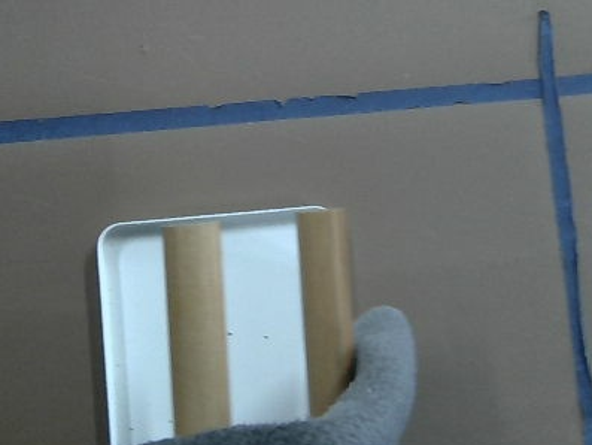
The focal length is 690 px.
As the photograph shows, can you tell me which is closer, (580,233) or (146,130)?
(146,130)

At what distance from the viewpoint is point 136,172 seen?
308mm

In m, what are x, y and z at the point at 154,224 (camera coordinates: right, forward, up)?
(-0.063, 0.308, -0.001)

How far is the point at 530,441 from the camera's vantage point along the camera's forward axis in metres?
0.342

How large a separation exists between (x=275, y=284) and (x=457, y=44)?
14.6cm

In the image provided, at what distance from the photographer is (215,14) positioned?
31.6 centimetres

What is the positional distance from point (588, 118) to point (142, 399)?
0.252 m

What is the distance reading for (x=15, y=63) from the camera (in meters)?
0.299

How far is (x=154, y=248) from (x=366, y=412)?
161mm

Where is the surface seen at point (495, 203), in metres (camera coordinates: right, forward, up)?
(0.096, 0.340, 0.009)

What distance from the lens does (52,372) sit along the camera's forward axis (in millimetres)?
300

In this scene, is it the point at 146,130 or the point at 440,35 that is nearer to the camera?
the point at 146,130

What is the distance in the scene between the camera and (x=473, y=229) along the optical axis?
13.31 inches

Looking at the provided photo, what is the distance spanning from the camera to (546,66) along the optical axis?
1.135ft

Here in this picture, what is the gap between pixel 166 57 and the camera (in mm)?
311

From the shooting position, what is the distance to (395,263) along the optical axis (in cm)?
33.1

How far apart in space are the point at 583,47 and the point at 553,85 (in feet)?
0.086

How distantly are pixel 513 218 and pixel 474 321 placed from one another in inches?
2.09

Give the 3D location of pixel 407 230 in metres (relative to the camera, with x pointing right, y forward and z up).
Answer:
(0.053, 0.332, -0.004)

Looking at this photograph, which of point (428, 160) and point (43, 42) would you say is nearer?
point (43, 42)

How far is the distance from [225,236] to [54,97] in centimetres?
9.8
